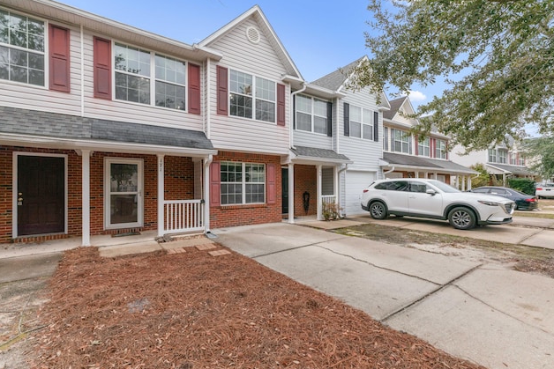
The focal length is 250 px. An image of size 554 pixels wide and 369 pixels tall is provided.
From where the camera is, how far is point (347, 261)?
5047 millimetres

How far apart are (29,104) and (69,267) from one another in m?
4.03

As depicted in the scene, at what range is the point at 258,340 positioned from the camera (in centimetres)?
243

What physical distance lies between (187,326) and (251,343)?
2.47ft

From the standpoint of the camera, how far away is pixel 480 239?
7161mm

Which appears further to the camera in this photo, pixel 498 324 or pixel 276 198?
pixel 276 198

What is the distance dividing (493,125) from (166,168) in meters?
9.05

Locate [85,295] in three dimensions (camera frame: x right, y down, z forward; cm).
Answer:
(-253, 146, 331)

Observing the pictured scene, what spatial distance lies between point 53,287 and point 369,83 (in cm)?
743

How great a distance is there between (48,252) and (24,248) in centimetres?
75

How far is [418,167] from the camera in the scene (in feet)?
47.0

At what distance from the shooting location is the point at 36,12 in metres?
5.71

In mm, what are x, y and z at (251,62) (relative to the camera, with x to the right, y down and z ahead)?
(-868, -4206, 8617)

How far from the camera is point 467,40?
17.3 ft

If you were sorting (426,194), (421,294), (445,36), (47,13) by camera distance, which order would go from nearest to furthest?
(421,294) → (445,36) → (47,13) → (426,194)

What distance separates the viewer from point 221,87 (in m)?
7.86

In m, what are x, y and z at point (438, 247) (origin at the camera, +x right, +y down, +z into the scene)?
(3.97, 1.56, 6.16)

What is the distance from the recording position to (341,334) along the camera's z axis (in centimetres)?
254

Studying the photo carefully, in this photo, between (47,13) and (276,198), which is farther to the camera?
(276,198)

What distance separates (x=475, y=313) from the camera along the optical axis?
9.98 feet

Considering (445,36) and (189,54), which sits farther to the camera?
(189,54)

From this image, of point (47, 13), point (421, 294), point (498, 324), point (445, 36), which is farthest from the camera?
point (47, 13)

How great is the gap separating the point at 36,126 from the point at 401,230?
10118 millimetres
